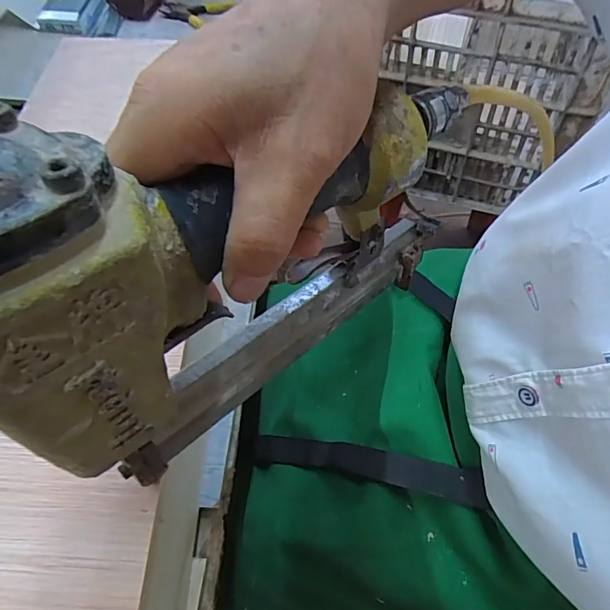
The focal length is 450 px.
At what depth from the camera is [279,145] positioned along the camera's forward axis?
0.143 meters

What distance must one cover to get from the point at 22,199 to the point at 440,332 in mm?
324

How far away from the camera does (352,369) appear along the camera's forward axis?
17.03 inches

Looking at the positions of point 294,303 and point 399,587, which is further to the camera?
point 399,587

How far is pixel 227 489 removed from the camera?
0.333 meters

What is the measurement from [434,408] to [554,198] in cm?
17.8

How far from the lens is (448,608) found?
32.4cm

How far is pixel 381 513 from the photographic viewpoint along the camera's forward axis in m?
0.349

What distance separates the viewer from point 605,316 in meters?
0.198

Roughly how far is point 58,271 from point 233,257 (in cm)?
5.6

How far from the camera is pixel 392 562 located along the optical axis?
1.109 ft

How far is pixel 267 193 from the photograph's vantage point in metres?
0.146

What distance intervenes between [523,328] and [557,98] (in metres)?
0.442

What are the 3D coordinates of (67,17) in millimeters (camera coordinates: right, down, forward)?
(-296, -363, 615)

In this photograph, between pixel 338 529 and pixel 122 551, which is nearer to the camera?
pixel 122 551

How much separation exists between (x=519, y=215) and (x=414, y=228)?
0.063m

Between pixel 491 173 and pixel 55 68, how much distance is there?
0.551 m

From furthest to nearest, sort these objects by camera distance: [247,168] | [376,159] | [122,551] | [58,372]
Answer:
[122,551]
[376,159]
[247,168]
[58,372]

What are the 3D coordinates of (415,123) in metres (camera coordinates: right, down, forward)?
(0.049, -0.078, 0.194)

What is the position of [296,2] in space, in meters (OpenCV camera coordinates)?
(-0.002, -0.091, 0.139)

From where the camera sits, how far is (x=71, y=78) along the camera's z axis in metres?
0.430

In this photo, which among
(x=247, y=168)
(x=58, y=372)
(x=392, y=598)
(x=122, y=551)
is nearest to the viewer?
(x=58, y=372)

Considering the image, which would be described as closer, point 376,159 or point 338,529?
point 376,159
